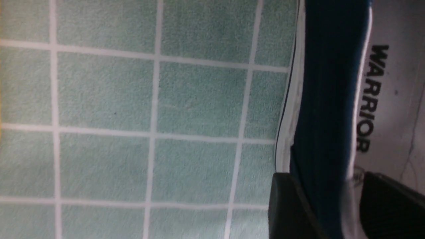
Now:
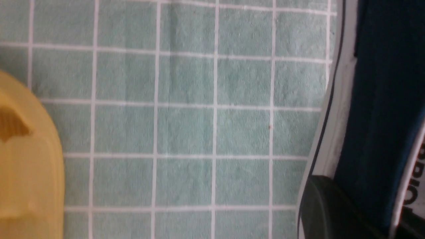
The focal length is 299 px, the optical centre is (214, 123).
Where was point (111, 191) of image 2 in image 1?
out of view
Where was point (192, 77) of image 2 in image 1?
out of view
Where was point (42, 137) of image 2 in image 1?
out of view
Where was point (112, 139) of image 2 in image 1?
out of view
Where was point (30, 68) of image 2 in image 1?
out of view
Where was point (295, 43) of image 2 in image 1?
out of view
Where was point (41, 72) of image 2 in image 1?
out of view
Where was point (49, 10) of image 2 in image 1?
out of view
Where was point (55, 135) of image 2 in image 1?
out of view
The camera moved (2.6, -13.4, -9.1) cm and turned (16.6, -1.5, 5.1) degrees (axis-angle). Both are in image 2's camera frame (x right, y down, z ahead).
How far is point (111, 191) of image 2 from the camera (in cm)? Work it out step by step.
In image 1: out of view, so can't triangulate
Depth ≈ 23.8 cm
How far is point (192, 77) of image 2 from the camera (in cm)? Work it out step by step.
In image 1: out of view, so can't triangulate
Depth ≈ 24.4 cm
